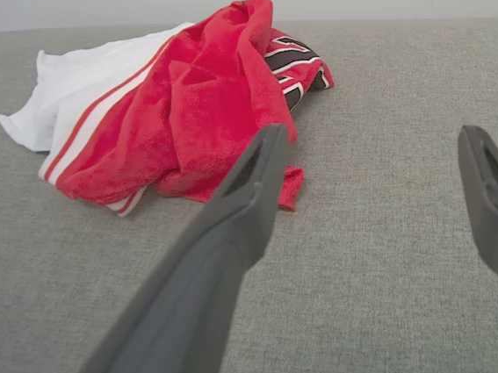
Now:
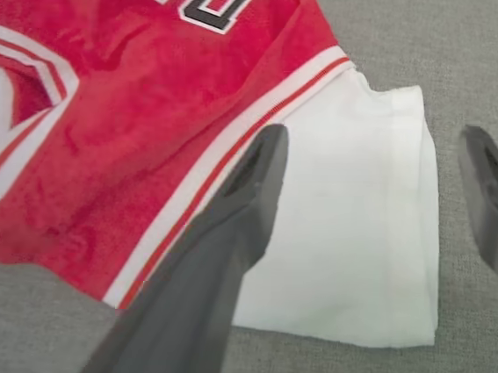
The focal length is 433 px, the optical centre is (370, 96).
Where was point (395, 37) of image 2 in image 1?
out of view
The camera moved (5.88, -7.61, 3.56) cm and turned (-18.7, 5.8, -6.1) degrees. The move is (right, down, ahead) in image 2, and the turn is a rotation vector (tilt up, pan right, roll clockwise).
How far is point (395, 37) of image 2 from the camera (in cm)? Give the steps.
In image 1: out of view, so can't triangulate
Depth ≈ 28.8 cm
